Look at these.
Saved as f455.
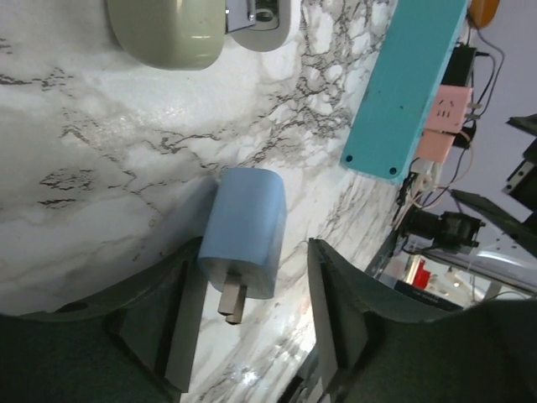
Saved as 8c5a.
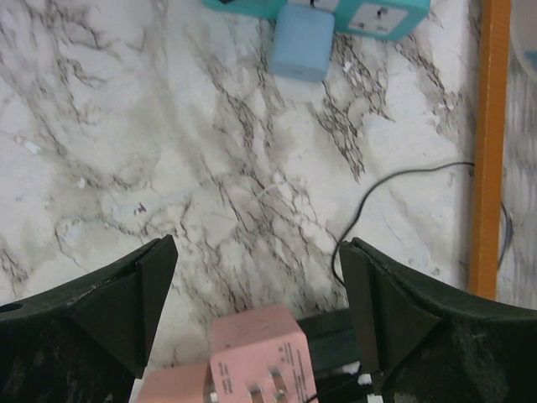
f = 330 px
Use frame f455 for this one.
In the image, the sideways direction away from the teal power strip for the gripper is left.
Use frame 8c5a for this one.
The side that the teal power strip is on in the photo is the right.
